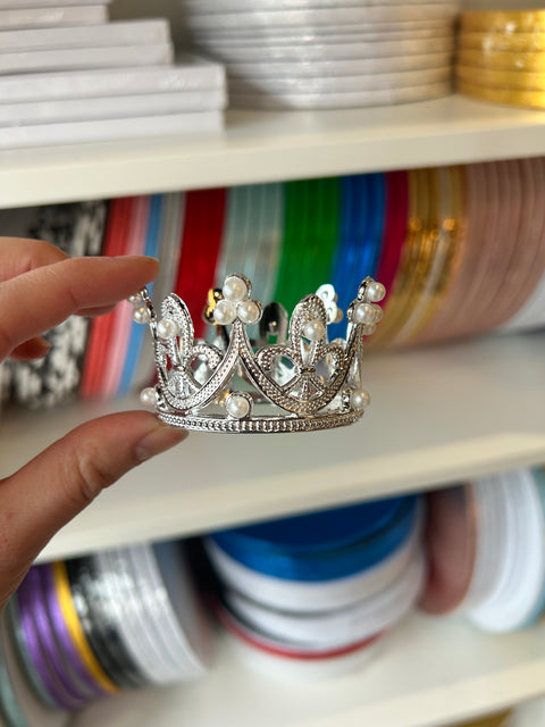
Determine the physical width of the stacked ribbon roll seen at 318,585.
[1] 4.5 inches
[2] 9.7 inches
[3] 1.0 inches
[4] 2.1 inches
1

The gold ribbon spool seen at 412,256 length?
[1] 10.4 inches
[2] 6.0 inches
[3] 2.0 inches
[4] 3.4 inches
4

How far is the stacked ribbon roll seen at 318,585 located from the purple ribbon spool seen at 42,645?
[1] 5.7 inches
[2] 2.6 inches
1

